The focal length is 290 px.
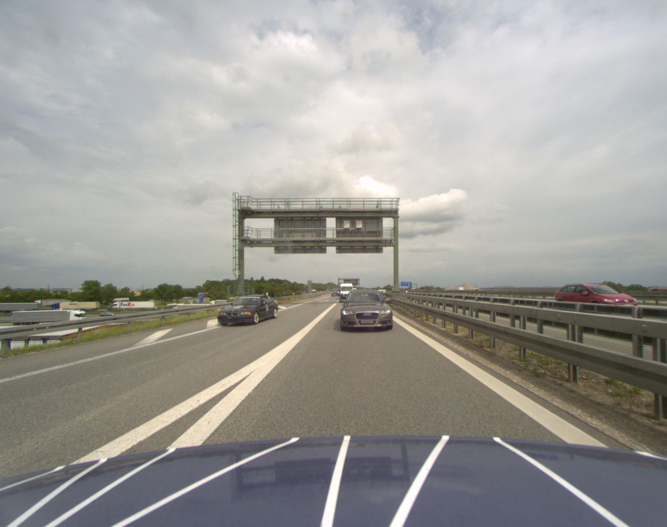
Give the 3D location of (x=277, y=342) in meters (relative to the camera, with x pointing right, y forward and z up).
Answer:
(-1.75, 9.09, -2.48)

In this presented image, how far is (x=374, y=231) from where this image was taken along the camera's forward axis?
97.6 feet

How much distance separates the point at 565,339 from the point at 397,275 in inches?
784

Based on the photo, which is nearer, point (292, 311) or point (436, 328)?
point (436, 328)

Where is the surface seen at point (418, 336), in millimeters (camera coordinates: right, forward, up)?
(2897, 9550, -2456)

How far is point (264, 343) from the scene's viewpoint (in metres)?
9.06

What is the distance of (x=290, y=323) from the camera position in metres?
14.2

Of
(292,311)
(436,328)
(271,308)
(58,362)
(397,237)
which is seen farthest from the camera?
(397,237)

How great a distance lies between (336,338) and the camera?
9.37 m

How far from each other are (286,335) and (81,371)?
5.44m

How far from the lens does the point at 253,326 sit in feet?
43.2

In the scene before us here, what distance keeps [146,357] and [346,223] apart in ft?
76.8

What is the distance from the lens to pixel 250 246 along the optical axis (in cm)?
2933

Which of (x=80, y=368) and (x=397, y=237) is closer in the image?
(x=80, y=368)

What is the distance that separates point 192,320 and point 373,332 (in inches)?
491

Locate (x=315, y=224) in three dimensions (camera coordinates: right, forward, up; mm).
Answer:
(-1797, 30244, 3953)

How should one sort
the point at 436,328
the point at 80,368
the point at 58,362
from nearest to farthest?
the point at 80,368, the point at 58,362, the point at 436,328

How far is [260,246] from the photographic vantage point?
29.3 metres

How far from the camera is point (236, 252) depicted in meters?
28.3

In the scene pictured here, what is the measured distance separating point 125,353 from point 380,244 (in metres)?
23.2

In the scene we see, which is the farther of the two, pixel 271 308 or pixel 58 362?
pixel 271 308

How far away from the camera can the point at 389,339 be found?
28.9ft

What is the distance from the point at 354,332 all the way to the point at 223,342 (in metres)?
4.45
